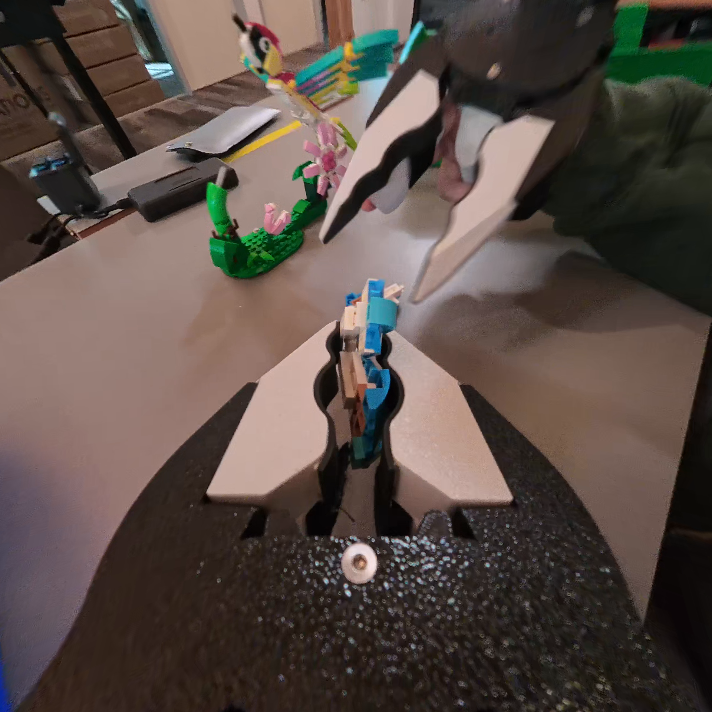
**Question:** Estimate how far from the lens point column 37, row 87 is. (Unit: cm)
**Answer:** 249.5 centimeters

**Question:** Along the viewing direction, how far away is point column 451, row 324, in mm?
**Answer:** 240 millimeters

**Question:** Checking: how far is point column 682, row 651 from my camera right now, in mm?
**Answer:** 193 millimeters

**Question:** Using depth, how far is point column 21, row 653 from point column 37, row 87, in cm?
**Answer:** 417.9 centimeters

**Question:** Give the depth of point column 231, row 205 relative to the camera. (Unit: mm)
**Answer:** 381 millimeters

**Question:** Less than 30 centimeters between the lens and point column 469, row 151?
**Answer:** yes

